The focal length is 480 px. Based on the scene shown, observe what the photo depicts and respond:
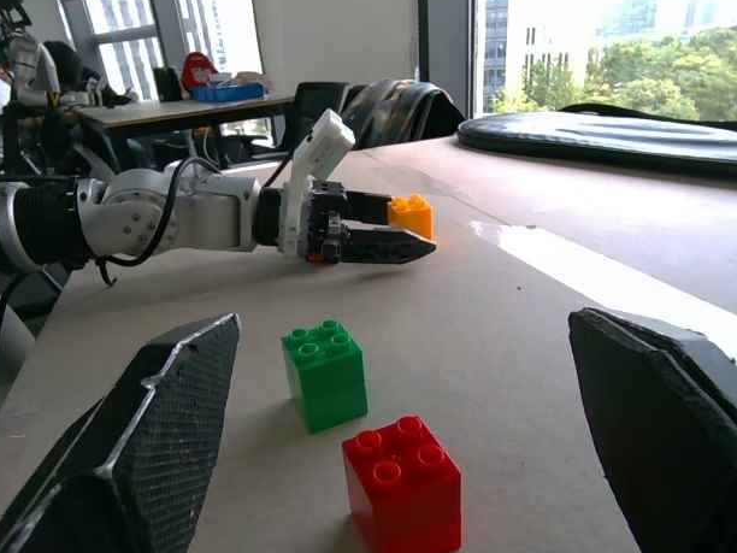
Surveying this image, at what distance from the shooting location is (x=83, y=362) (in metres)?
0.293

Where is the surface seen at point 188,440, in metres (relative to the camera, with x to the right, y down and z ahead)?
(-0.029, 0.026, 0.075)

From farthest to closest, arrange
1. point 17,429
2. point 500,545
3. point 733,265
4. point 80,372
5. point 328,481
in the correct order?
point 733,265
point 80,372
point 17,429
point 328,481
point 500,545

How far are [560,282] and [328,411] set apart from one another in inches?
7.66

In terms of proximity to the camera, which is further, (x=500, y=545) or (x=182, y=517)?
(x=500, y=545)

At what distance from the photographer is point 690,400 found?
2.52 inches

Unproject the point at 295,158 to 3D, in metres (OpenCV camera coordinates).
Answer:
(-0.056, -0.090, 0.361)

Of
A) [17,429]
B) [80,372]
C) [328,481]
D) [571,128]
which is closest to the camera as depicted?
[328,481]

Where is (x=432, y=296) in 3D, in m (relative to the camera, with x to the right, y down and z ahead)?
(0.043, 0.014, 0.324)

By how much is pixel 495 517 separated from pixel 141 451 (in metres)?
0.152

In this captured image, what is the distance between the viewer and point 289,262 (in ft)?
1.304

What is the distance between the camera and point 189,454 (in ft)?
0.247

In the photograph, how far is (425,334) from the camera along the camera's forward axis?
28.5 cm

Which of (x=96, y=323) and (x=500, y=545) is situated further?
(x=96, y=323)

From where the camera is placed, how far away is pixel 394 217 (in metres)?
0.384

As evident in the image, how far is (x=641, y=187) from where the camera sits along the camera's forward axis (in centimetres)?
50.1

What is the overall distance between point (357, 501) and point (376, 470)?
23 mm

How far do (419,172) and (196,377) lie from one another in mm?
579

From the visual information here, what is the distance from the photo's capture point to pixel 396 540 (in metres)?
0.151

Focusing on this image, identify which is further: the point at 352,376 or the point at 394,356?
the point at 394,356

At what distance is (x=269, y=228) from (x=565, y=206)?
28.9 centimetres

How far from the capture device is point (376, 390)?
9.63 inches

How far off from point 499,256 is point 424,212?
0.224ft
